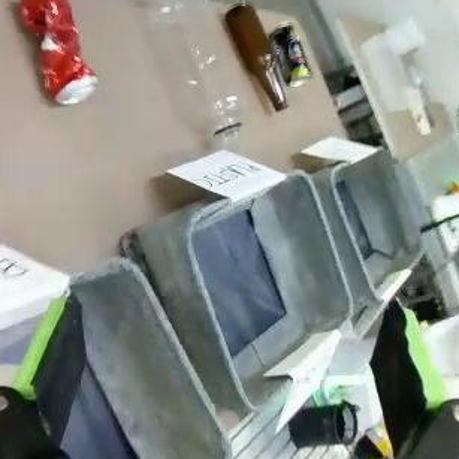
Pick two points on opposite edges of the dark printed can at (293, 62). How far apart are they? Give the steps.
True span ~ 11.4 cm
Opposite edges: (279, 27), (302, 82)
Apparent span = sqrt((302 - 279)**2 + (82 - 27)**2) = 60 px
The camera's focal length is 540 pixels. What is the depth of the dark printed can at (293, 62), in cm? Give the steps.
Depth = focal length * true span / apparent span = 540 * 11.4 / 60 = 102.6 cm
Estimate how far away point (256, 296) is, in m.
0.72
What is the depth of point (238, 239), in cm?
73.0
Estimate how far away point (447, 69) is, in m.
3.12
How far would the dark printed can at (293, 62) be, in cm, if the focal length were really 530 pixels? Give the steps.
Depth = focal length * true span / apparent span = 530 * 11.4 / 60 = 100.7 cm
